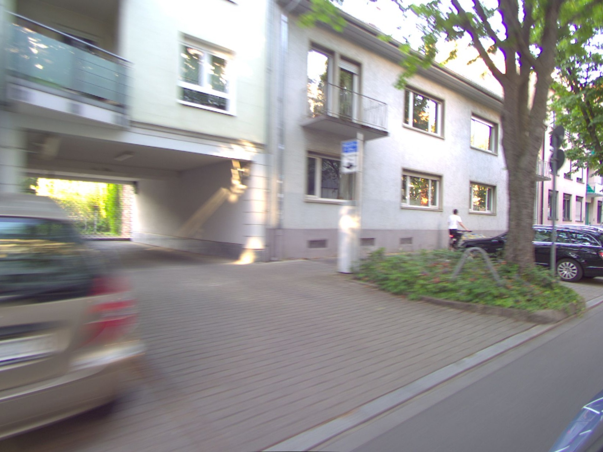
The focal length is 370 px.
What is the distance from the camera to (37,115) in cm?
690

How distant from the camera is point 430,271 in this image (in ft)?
23.4

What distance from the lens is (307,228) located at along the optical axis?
11.3 metres

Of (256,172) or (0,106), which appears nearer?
(0,106)

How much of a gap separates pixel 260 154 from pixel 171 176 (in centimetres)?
556

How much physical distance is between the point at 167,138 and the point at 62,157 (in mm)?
5198

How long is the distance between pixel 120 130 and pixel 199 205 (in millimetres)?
5060

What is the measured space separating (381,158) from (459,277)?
24.4 feet

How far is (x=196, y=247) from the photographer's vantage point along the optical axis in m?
12.9

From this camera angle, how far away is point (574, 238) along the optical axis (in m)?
10.3

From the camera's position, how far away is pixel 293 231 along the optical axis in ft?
36.0

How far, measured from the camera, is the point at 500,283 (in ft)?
21.5

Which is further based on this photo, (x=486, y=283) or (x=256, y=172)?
(x=256, y=172)

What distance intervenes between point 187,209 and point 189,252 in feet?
5.32

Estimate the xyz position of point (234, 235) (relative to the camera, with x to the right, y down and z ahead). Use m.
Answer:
(-1.97, 0.27, 10.97)

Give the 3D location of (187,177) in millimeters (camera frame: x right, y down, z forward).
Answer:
(-4131, -1706, 13505)

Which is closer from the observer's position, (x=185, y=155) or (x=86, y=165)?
(x=185, y=155)

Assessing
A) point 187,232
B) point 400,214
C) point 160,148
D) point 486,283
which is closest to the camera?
point 486,283

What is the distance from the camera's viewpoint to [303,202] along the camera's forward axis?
11.3 meters

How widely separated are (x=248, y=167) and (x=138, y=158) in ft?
11.8

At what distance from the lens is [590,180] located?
30915 mm

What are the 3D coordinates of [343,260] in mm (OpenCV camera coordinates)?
(984, 797, 8900)

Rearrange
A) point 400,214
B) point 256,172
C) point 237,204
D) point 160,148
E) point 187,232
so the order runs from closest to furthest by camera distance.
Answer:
1. point 160,148
2. point 256,172
3. point 237,204
4. point 187,232
5. point 400,214
